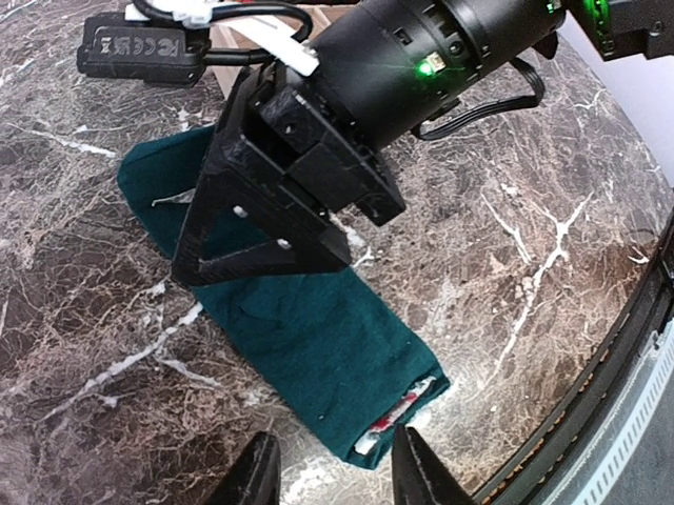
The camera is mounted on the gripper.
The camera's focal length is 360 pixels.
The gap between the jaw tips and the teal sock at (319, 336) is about 0.11 metres.
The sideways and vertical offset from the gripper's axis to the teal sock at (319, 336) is 0.01 metres to the left and 0.04 metres down.
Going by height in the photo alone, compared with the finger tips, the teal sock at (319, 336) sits higher.
